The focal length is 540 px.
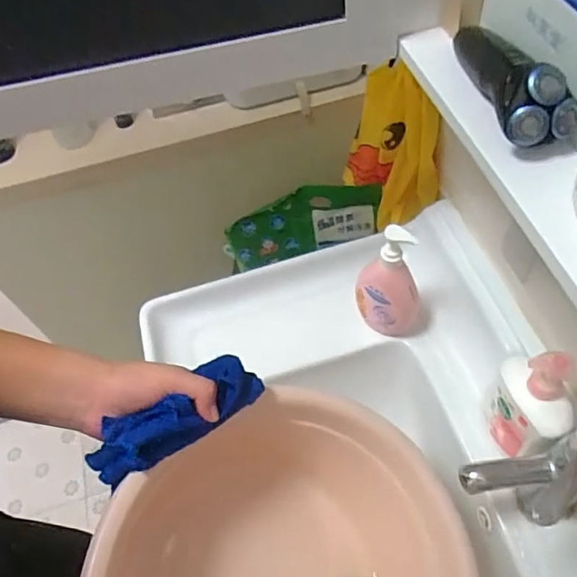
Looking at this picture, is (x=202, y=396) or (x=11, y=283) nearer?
(x=202, y=396)

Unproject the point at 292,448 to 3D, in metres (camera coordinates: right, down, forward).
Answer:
(0.006, 0.203, 0.685)

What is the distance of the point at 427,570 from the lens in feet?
1.83

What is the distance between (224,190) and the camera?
38.34 inches

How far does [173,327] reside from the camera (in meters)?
0.77

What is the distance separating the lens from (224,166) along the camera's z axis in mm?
961

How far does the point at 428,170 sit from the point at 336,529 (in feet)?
1.64

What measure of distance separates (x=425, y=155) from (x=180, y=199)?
44.6 centimetres

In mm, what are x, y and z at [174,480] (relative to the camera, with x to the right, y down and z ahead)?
(-138, 235, 667)

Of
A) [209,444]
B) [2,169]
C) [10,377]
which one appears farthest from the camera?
[2,169]

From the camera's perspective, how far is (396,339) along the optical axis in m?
0.74

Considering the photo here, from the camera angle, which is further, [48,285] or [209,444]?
[48,285]

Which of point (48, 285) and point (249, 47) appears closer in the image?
point (249, 47)

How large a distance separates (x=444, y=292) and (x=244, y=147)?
17.42 inches

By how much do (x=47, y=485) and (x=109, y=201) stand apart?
88.6 cm

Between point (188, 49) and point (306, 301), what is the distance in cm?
39.3

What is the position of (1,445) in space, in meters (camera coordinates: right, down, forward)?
(-0.759, 0.416, 1.475)

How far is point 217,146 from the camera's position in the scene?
0.95m

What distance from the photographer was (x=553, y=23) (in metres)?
0.40

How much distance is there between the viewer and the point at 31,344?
472mm

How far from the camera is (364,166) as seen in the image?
848mm

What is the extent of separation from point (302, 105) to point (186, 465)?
640 mm

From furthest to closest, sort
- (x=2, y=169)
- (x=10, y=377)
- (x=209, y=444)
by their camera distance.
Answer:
(x=2, y=169) > (x=209, y=444) > (x=10, y=377)
